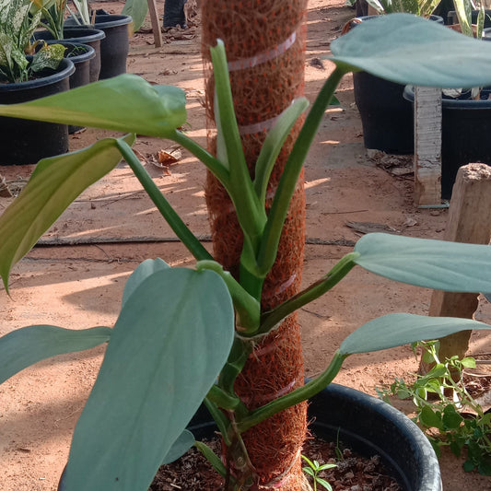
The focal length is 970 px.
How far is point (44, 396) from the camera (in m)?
1.172
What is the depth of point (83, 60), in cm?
227.1
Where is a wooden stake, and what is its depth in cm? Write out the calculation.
Location: (427, 146)
Edges: (427, 87), (427, 204)
Apparent size = 204 - 87 = 117 px
Physical size ≈ 20.5 cm
Distance from the camera = focal length * physical size / apparent size = 970 * 20.5 / 117 = 170.0 cm
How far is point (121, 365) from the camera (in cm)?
55.1
